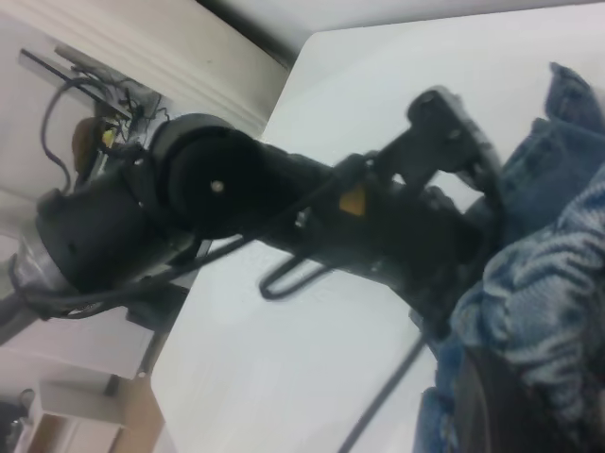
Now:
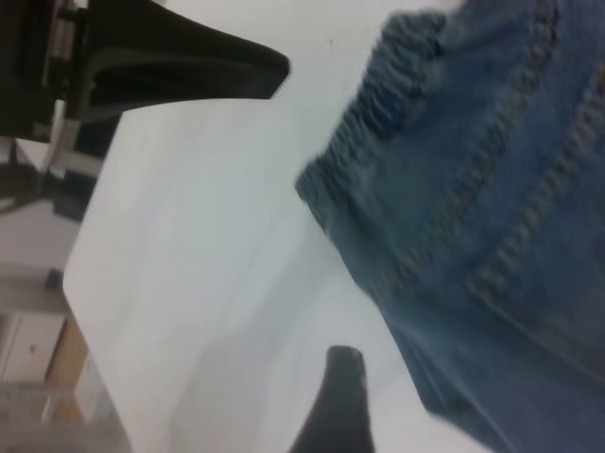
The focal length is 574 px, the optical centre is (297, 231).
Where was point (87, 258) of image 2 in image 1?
[175, 358]
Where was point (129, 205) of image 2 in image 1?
[220, 310]
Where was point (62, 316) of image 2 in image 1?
[117, 424]
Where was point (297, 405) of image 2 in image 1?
out of view
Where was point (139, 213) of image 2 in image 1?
[230, 318]
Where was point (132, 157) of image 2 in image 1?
[226, 268]
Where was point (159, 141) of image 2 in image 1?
[252, 255]
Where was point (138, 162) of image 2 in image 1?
[231, 273]
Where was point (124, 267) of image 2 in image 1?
[212, 367]
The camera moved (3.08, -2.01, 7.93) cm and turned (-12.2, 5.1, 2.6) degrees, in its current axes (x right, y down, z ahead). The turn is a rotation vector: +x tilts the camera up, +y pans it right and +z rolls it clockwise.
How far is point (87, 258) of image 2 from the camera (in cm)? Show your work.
Same point in image 1: (175, 358)
Lens distortion: small
Without the rotation = (175, 358) rotated by (12.2, -5.1, -2.6) degrees = (127, 242)
Disparity in x = 127 − 87 = 40 px
Pixels from centre = 127 − 297 = -170 px
Depth = (focal length × move right − pixels from centre × move ahead) / disparity = (574 × 3.08 − (-170) × 7.93) / 40 = (1767.92 − (-1348.1)) / 40 = 3116.02 / 40 = 77.9 cm
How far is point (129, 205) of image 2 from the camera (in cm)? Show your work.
Same point in image 1: (220, 310)
Lens distortion: small
Without the rotation = (220, 310) rotated by (12.2, -5.1, -2.6) degrees = (169, 192)
Disparity in x = 169 − 129 = 40 px
Pixels from centre = 169 − 297 = -128 px
Depth = (focal length × move right − pixels from centre × move ahead) / disparity = (574 × 3.08 − (-128) × 7.93) / 40 = (1767.92 − (-1015.04)) / 40 = 2782.96 / 40 = 69.6 cm
